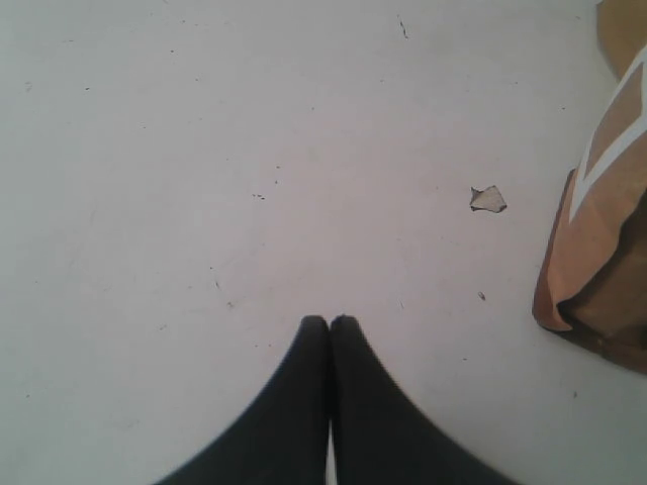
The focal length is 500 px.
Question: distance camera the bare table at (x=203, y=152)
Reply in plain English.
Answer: I'd say 32.7 cm.

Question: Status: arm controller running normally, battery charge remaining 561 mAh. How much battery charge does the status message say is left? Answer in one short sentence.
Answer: The status message says 561 mAh is left.

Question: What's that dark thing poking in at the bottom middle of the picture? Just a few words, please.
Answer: The gripper's dark pointed fingers

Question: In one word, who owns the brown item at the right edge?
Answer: Unknown

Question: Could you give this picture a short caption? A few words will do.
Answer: Gripper above a scuffed pale surface

